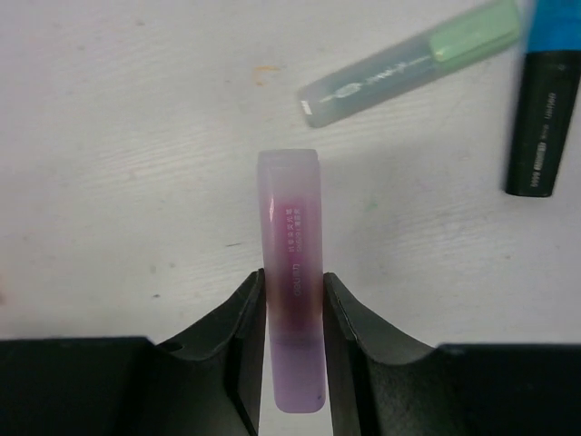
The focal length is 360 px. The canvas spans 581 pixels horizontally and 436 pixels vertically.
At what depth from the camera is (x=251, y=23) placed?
20.6cm

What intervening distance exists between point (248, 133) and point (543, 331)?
0.22m

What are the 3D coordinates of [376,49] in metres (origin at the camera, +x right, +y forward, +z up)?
(0.044, 0.199, 0.098)

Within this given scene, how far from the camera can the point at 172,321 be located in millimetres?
255

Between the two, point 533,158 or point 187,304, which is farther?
point 187,304

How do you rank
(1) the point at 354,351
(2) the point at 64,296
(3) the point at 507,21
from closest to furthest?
(1) the point at 354,351 < (3) the point at 507,21 < (2) the point at 64,296

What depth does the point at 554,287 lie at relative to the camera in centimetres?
21.1

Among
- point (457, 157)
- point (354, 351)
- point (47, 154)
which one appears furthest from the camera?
point (47, 154)

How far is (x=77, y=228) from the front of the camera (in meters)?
0.25

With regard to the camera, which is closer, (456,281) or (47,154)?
(456,281)

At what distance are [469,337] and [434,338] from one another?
2.2 cm

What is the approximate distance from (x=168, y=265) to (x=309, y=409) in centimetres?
14.0

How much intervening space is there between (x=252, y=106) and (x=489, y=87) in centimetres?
13.4

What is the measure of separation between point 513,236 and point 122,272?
257 millimetres

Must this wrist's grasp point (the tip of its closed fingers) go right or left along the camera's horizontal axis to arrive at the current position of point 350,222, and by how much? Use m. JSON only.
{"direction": "right", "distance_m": 0.034}

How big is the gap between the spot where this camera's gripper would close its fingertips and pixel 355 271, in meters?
0.09

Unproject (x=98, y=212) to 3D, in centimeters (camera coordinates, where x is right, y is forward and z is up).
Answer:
(-13.8, 24.6, 0.8)

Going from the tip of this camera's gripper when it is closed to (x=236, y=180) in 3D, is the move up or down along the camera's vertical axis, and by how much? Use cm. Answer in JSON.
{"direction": "up", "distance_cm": 4.5}

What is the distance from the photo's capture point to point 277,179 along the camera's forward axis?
0.418 ft

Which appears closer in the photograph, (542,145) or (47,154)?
(542,145)

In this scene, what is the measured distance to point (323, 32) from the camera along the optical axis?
20.1 centimetres

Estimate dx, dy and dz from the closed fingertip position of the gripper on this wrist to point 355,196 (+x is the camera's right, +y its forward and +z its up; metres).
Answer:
(0.036, 0.068, 0.034)

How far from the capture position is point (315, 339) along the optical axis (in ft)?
0.48

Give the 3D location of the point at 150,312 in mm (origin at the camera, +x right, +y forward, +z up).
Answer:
(-107, 257, -64)

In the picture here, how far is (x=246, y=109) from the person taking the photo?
21.6 centimetres

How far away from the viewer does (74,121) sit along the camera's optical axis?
0.770 feet

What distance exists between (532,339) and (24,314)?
1.190 feet
